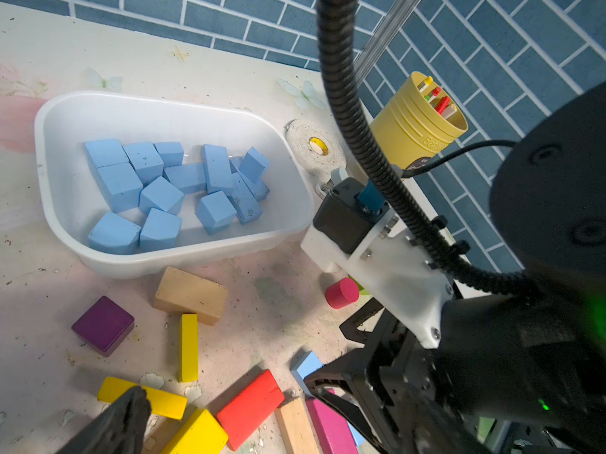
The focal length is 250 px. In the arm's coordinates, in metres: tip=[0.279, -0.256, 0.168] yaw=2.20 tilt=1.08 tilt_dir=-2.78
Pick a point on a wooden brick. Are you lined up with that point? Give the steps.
Wooden brick: pixel (186, 294)
Going straight down, the gripper lands at: (188, 399)
Offset right in the image ≈ -0.019 m
Offset up in the image ≈ 0.074 m
Image right, in the arm's axes = (cos(yaw), sin(yaw)) = (cos(2.20), sin(2.20)) = (-0.589, 0.808)
Image up, in the arm's axes = (-sin(yaw), cos(yaw)) = (-0.808, -0.589)
Move = offset right · image right + offset up · image up = -0.019 · (-0.589, 0.808) + 0.074 · (-0.808, -0.589) = (-0.049, -0.059) m
Goal = tip + move = (0.279, -0.256) + (-0.049, -0.059) = (0.230, -0.315) m
Distance to move = √((-0.049)² + (-0.059)²) = 0.077 m
Lined up (within 0.02 m)? 0.077 ≥ 0.02, so no
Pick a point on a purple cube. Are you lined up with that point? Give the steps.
Purple cube: pixel (105, 324)
Going straight down, the gripper lands at: (188, 399)
Offset right in the image ≈ -0.073 m
Offset up in the image ≈ 0.044 m
Image right, in the arm's axes = (cos(yaw), sin(yaw)) = (cos(2.20), sin(2.20)) = (-0.589, 0.808)
Image up, in the arm's axes = (-sin(yaw), cos(yaw)) = (-0.808, -0.589)
Move = offset right · image right + offset up · image up = -0.073 · (-0.589, 0.808) + 0.044 · (-0.808, -0.589) = (0.007, -0.085) m
Goal = tip + move = (0.279, -0.256) + (0.007, -0.085) = (0.286, -0.341) m
Distance to move = √(0.007² + (-0.085)²) = 0.085 m
Lined up (within 0.02 m)? 0.085 ≥ 0.02, so no
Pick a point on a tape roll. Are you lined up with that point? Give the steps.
Tape roll: pixel (315, 145)
Going straight down, the gripper lands at: (188, 399)
Offset right in the image ≈ 0.162 m
Offset up in the image ≈ 0.374 m
Image right, in the arm's axes = (cos(yaw), sin(yaw)) = (cos(2.20), sin(2.20)) = (-0.589, 0.808)
Image up, in the arm's axes = (-sin(yaw), cos(yaw)) = (-0.808, -0.589)
Move = offset right · image right + offset up · image up = 0.162 · (-0.589, 0.808) + 0.374 · (-0.808, -0.589) = (-0.398, -0.089) m
Goal = tip + move = (0.279, -0.256) + (-0.398, -0.089) = (-0.119, -0.345) m
Distance to move = √((-0.398)² + (-0.089)²) = 0.408 m
Lined up (within 0.02 m)? 0.408 ≥ 0.02, so no
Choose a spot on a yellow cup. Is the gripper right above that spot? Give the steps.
Yellow cup: pixel (411, 131)
Going straight down, the gripper lands at: (188, 399)
Offset right in the image ≈ 0.246 m
Offset up in the image ≈ 0.322 m
Image right, in the arm's axes = (cos(yaw), sin(yaw)) = (cos(2.20), sin(2.20)) = (-0.589, 0.808)
Image up, in the arm's axes = (-sin(yaw), cos(yaw)) = (-0.808, -0.589)
Move = offset right · image right + offset up · image up = 0.246 · (-0.589, 0.808) + 0.322 · (-0.808, -0.589) = (-0.405, 0.009) m
Goal = tip + move = (0.279, -0.256) + (-0.405, 0.009) = (-0.126, -0.247) m
Distance to move = √((-0.405)² + 0.009²) = 0.405 m
Lined up (within 0.02 m)? 0.405 ≥ 0.02, so no
